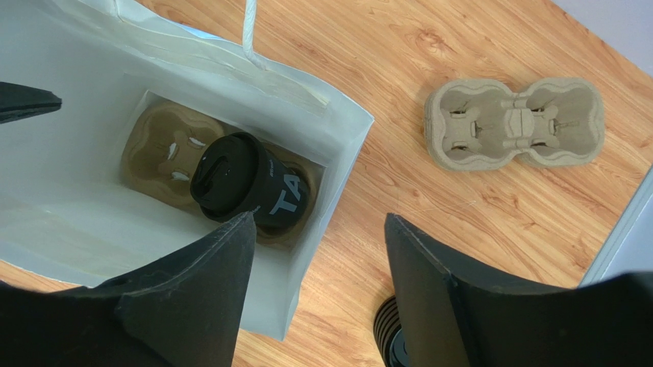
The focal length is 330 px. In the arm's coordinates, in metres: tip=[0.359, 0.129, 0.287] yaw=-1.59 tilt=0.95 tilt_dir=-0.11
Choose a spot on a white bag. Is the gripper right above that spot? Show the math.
White bag: pixel (73, 233)
Where the gripper would land: (299, 210)
Offset right in the picture ≈ -0.137 m
Offset up in the picture ≈ -0.009 m
Picture right, in the arm's axes = (cos(yaw), sin(yaw)) = (cos(-1.59), sin(-1.59)) = (-0.019, -1.000)
Picture up, in the arm's axes = (-sin(yaw), cos(yaw)) = (1.000, -0.019)
Move = offset right × picture right + offset up × picture up = -0.137 × (-0.019, -1.000) + (-0.009) × (1.000, -0.019) = (-0.006, 0.137) m
New position = tip + move = (0.359, 0.129) + (-0.006, 0.137) = (0.353, 0.266) m
Distance to move = √((-0.006)² + 0.137²) = 0.137 m
Lined up (within 0.02 m)? 0.137 ≥ 0.02, so no
